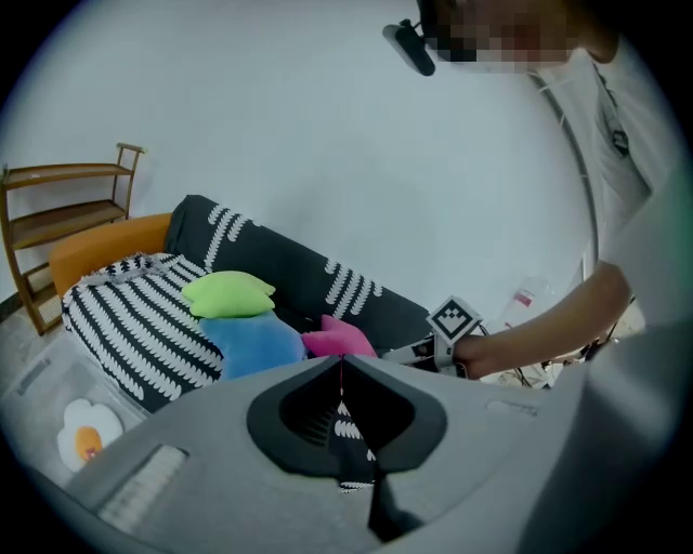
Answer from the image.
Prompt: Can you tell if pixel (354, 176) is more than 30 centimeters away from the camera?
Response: yes

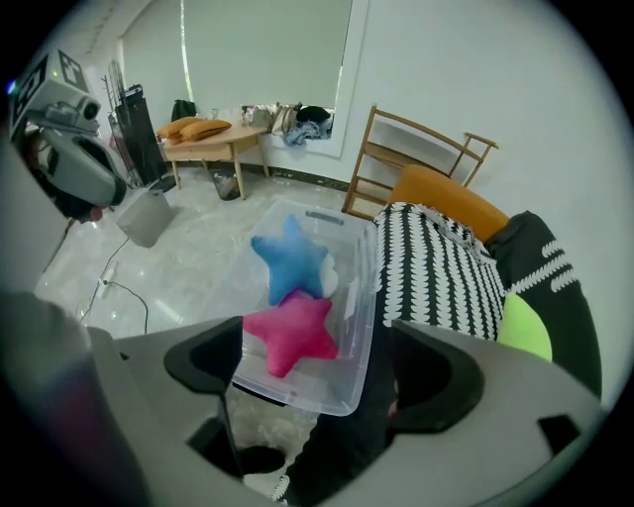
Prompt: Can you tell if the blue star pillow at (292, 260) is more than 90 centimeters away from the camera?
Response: no

